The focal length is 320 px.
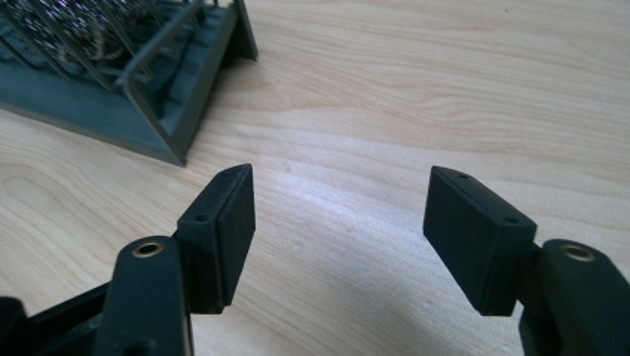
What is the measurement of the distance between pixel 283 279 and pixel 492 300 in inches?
3.41

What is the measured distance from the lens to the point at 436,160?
160 millimetres

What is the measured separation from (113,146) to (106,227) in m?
0.055

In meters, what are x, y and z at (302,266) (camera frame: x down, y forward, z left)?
(0.039, 0.142, 0.005)

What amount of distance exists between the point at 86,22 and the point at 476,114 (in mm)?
203

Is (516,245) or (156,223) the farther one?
(156,223)

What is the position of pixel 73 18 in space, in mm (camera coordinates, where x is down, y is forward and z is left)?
(-77, 155, 117)

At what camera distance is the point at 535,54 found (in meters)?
0.190

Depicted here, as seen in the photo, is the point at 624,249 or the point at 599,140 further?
the point at 599,140

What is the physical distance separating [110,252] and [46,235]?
0.136 ft

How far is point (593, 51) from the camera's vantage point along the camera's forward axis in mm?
186

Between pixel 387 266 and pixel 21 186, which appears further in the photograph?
pixel 21 186

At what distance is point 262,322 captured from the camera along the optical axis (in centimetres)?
13.2

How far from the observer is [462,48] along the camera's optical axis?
7.87 inches

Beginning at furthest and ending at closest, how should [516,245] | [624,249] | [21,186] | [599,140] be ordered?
1. [21,186]
2. [599,140]
3. [624,249]
4. [516,245]

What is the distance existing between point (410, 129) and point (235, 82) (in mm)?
115

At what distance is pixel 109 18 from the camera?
5.95 inches

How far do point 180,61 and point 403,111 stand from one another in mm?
126

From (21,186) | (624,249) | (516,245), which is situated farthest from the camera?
(21,186)

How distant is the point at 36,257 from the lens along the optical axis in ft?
0.527

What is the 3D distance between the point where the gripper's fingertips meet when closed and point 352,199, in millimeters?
44

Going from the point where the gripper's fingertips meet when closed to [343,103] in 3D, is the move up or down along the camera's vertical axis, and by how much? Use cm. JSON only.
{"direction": "up", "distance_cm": 5.0}

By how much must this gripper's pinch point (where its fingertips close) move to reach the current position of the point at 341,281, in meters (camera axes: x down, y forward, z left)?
(0.037, 0.024, -0.002)

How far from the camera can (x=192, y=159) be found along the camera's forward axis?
0.181m

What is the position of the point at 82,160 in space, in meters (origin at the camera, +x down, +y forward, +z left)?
(-0.010, 0.190, 0.137)

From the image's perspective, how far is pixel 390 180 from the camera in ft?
0.519

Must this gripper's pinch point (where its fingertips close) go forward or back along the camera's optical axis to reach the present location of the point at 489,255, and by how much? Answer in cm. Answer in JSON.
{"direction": "back", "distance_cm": 4.0}
